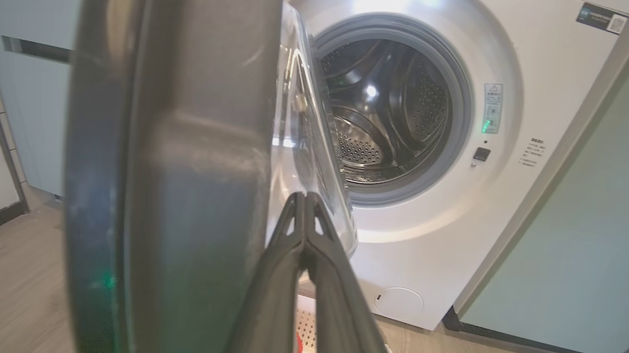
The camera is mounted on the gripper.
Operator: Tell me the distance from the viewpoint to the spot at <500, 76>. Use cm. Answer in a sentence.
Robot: Judging by eye, the spot at <500, 76> is 40.7 centimeters from the camera.
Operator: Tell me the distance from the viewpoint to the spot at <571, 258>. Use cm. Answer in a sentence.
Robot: Judging by eye, the spot at <571, 258> is 51.3 centimeters from the camera.
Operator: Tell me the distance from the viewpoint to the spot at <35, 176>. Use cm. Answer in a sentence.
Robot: Judging by eye, the spot at <35, 176> is 72.6 centimeters from the camera.
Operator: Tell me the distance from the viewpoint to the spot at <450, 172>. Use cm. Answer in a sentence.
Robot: Judging by eye, the spot at <450, 172> is 49.7 centimeters from the camera.
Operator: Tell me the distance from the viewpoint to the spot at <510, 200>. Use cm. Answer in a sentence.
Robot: Judging by eye, the spot at <510, 200> is 47.7 centimeters from the camera.
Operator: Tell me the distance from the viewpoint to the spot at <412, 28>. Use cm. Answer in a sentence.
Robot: Judging by eye, the spot at <412, 28> is 40.2 centimeters from the camera.
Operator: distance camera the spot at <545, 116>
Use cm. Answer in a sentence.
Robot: The distance from the camera to the spot at <545, 116> comes out to 40.6 centimeters.
